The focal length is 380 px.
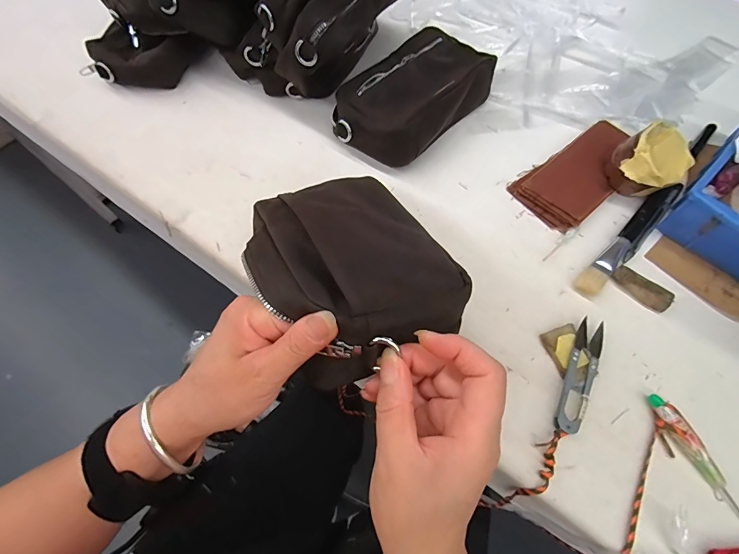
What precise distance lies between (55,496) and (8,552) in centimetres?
3.5

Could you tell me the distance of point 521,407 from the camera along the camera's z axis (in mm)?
313

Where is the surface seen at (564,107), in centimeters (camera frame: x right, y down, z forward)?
(24.2, -21.1, 46.6)

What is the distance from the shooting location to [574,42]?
1.673 ft

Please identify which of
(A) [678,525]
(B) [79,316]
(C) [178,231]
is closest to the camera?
(A) [678,525]

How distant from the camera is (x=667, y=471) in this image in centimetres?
28.6

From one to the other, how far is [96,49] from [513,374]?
0.63 metres

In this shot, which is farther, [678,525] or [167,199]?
[167,199]

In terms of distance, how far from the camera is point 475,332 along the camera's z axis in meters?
0.34

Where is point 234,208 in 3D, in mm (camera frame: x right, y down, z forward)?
(-148, -75, 413)

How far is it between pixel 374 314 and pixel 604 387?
23.0 centimetres

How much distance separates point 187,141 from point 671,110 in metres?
0.58

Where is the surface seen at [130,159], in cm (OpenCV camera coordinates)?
(-28.1, -13.8, 44.0)

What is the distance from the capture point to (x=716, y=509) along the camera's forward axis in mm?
273

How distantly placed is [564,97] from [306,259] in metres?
0.42

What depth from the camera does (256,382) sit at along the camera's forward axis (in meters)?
0.22

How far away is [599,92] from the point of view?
456 millimetres

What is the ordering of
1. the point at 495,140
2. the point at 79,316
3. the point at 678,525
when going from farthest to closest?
1. the point at 79,316
2. the point at 495,140
3. the point at 678,525

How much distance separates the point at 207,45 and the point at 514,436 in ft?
1.94

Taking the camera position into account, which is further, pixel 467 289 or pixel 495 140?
pixel 495 140

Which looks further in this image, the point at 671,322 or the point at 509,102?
the point at 509,102

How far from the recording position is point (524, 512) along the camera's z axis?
33.0 centimetres

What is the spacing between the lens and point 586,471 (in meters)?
0.29
